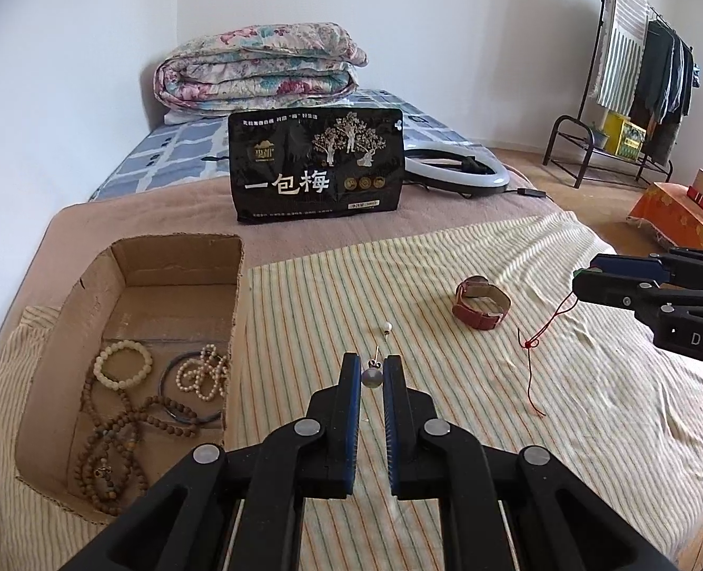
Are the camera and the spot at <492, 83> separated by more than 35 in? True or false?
true
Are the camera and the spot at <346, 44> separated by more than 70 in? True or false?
false
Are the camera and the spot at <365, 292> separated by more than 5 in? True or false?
true
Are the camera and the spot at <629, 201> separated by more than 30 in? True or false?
true
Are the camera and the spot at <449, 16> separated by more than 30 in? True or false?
true
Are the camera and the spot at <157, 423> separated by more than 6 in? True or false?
true
